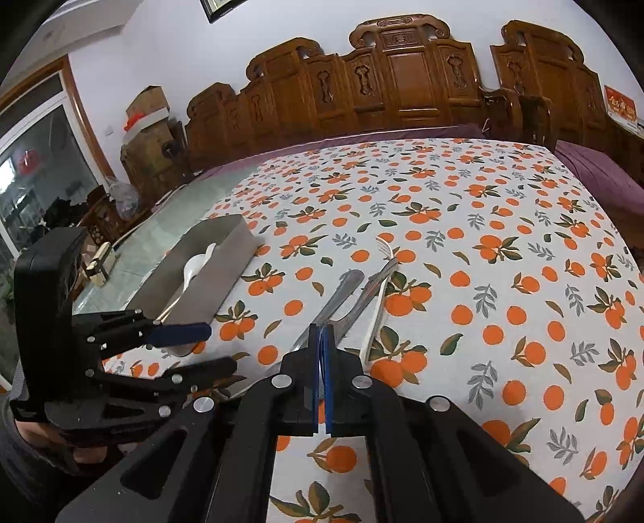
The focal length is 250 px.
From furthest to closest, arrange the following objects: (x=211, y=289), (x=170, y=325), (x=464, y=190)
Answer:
(x=464, y=190), (x=211, y=289), (x=170, y=325)

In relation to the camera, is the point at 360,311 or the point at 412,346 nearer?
the point at 412,346

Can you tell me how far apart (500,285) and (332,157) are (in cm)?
50.8

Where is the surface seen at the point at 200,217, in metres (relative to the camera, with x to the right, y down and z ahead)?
(-0.304, -0.137, 0.567)

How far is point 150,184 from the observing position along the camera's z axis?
1.513 metres

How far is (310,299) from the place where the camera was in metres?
0.254

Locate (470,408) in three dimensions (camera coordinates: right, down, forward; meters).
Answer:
(0.105, 0.096, 0.131)

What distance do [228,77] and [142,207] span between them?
118.9cm

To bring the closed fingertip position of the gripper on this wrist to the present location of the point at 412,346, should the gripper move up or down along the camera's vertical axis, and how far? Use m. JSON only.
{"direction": "down", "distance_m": 0.024}

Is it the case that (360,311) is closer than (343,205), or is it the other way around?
(360,311)

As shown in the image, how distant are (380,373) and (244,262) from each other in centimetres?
23.3

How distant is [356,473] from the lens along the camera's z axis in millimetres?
124

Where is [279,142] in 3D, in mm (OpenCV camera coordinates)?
(-253, -797, 1373)

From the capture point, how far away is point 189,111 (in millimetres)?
1499

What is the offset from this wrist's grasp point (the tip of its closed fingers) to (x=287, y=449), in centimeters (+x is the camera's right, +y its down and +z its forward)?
(-2.5, 9.5, 1.9)

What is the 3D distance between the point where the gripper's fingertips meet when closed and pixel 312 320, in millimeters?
105

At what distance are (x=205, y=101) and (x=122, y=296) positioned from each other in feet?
5.616

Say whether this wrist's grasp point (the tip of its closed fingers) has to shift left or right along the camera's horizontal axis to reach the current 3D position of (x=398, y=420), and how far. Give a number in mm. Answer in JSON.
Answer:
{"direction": "right", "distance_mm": 21}

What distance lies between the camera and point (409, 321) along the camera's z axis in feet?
0.657

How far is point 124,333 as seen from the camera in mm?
141

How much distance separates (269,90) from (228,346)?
5.061 ft

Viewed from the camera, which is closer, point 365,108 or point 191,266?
point 191,266

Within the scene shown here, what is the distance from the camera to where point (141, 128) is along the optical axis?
4.361ft

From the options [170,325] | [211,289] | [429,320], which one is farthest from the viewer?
[211,289]

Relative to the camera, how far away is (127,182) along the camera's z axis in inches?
63.91

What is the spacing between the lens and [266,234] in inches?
14.94

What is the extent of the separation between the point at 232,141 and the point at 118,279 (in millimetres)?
1381
